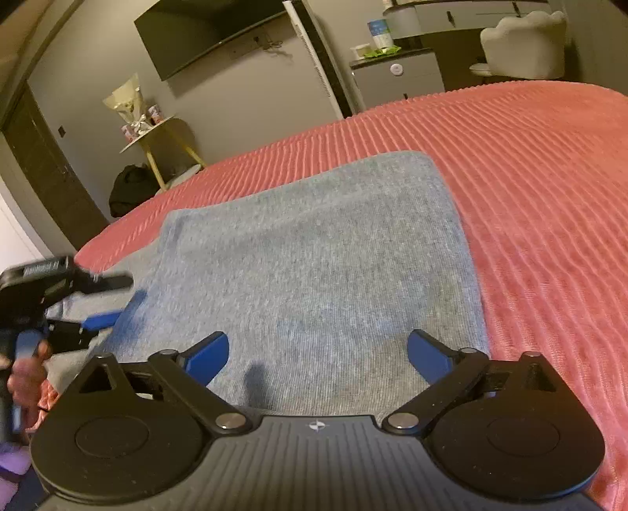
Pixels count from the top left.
Of the spot at 225,304 and the small round side table at pixel 152,164, the one in front from the camera's view is the spot at 225,304.
Measured from the camera, the dark television at pixel 207,37 is 1.317 metres away.
The grey-blue knit pants at pixel 314,256 appears at a camera distance of 0.222 metres.
The z-distance from the camera to the spot at 209,40 is 1.329 metres.
The ribbed coral-red bedspread at pixel 550,188 has a depth from the camera of 0.180 metres.
In this image, the depth of the spot at 468,228 is roughly 0.186 metres.
From the viewpoint of this photo, the spot at 515,160 is 0.223 metres away.
Between the small round side table at pixel 152,164 and the ribbed coral-red bedspread at pixel 550,188, the distance is 1.991 metres.
